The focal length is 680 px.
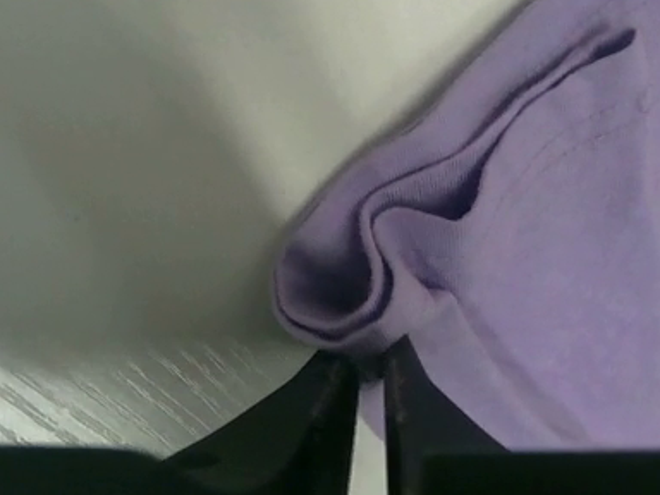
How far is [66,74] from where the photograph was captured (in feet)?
0.33

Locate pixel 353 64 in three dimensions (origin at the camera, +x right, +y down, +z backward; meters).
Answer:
(0.004, -0.032, -0.120)

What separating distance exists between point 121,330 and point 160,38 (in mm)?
51

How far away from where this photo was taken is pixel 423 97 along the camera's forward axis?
0.13 meters

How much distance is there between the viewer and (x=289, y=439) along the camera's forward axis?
0.08 m

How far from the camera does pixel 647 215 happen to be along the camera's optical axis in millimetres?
169

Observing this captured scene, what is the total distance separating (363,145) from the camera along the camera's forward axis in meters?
0.13

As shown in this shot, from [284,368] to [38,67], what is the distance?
76 millimetres

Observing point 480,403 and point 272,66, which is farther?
point 480,403

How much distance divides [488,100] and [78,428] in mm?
100

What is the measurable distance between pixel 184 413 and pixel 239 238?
0.04 meters

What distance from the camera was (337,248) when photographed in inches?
5.26

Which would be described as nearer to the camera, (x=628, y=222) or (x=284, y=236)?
(x=284, y=236)

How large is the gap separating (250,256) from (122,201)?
2.6 cm

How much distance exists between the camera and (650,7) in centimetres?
14.2

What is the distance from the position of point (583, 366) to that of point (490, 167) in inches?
3.22

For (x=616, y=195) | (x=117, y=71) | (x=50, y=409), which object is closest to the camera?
(x=117, y=71)

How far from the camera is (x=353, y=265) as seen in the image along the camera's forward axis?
13.6 centimetres

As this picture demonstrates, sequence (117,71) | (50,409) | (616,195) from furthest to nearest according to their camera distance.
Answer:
(616,195) > (50,409) > (117,71)

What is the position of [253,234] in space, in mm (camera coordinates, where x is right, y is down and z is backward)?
(-14, -2, -127)

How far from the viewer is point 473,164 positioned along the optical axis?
0.14 m

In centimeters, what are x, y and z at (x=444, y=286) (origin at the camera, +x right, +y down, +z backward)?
(2.6, 0.9, -14.9)
